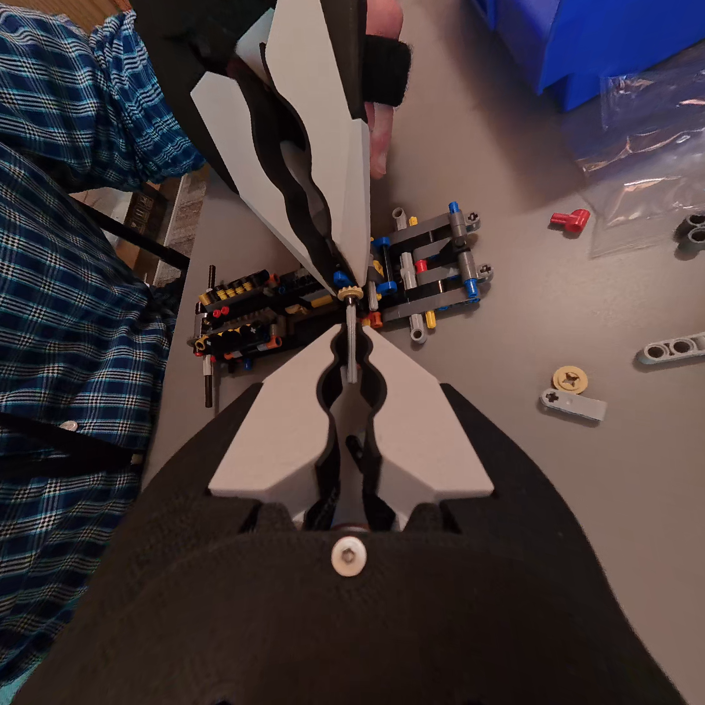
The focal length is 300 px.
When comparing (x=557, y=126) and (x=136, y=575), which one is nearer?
(x=136, y=575)

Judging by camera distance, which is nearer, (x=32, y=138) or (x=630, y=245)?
(x=630, y=245)

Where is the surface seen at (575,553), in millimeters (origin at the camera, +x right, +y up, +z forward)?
(40, -37, 54)

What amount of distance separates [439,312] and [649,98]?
0.140m

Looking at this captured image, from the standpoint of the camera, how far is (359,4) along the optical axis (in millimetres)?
94

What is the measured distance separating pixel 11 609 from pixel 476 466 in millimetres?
303

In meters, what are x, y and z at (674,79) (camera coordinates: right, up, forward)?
(0.154, 0.130, 0.141)

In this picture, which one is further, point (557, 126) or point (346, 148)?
point (557, 126)

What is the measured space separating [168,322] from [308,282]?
0.705ft

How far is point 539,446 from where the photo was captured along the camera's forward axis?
135 mm

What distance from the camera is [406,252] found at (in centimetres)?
18.0

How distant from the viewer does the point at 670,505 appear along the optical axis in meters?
0.113

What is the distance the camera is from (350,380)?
141 millimetres

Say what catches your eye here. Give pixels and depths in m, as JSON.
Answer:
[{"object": "grey axle", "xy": [351, 343], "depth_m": 0.134}, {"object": "tan gear", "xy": [349, 292], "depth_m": 0.142}, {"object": "model", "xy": [419, 274], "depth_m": 0.172}]

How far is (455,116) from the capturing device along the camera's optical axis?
196 millimetres

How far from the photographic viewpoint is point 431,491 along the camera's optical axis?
6.4 centimetres

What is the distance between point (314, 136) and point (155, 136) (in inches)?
10.04

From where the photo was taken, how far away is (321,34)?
99 mm
